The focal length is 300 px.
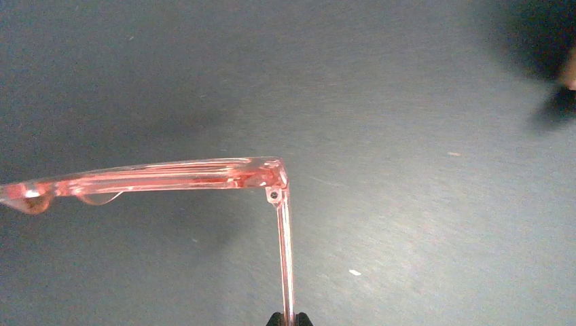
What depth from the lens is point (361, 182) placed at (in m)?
0.154

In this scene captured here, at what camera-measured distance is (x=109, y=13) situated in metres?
0.126

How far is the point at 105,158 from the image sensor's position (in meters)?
0.132

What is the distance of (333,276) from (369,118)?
0.085m

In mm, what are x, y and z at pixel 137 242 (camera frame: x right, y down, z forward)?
(-72, 37, 138)

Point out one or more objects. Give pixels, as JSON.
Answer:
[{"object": "sunglasses", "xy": [170, 175]}]

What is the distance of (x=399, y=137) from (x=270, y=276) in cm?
9.8

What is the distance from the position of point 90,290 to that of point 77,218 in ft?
0.115

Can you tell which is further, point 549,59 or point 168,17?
point 549,59

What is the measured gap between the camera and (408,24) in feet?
0.487

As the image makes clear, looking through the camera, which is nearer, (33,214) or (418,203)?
(33,214)

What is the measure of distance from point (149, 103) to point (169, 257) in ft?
0.239

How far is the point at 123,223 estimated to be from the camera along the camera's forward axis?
13.6 centimetres

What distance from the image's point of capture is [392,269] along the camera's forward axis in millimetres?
162

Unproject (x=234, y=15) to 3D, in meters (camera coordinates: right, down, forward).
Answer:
(-0.026, -0.069, 0.134)

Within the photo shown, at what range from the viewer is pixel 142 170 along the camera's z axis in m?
0.131

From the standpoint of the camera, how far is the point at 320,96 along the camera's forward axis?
145mm
